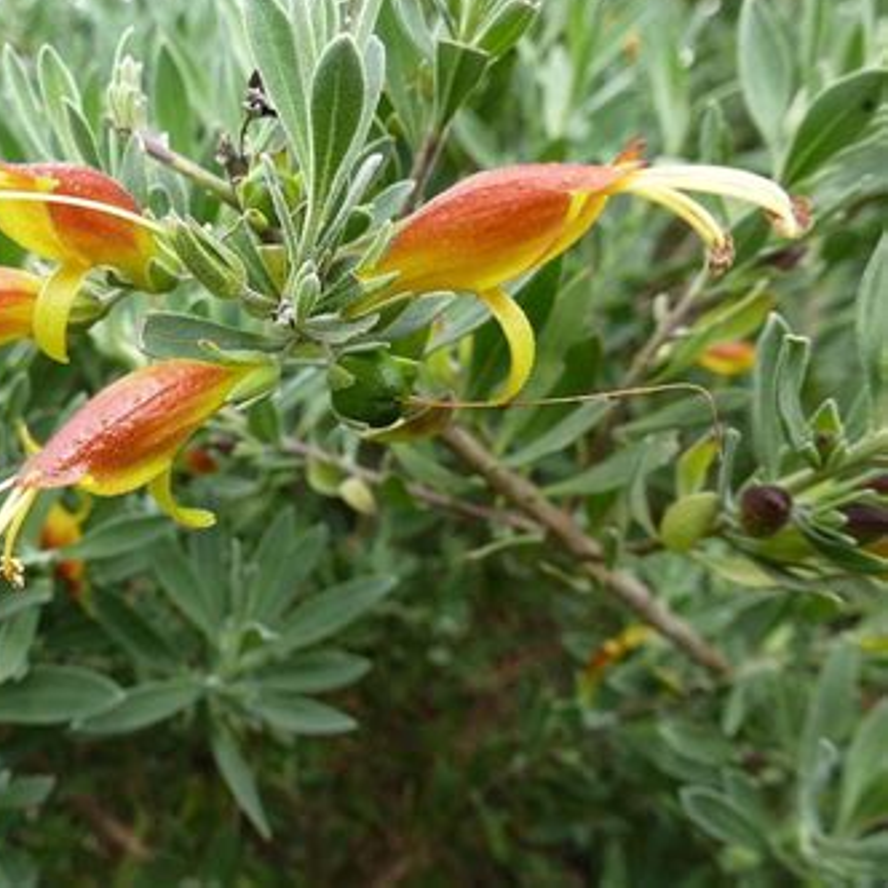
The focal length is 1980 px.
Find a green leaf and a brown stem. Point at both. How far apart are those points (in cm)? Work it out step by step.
Green leaf: pixel (279, 62), depth ~ 18.4 cm
Brown stem: pixel (584, 549), depth ~ 24.5 cm
Offset in the image plane ~ 6.3 cm
Depth offset = 24.5 - 18.4 = 6.1 cm
Distance = sqrt(offset in the image plane**2 + depth offset**2) = sqrt(6.3**2 + 6.1**2) = 8.8 cm
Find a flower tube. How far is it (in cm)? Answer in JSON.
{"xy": [552, 223], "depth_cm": 18.6}
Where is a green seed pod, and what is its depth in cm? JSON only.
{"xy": [373, 389], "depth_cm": 18.9}
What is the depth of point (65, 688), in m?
0.249
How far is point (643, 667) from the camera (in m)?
0.304
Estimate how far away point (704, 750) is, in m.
0.283
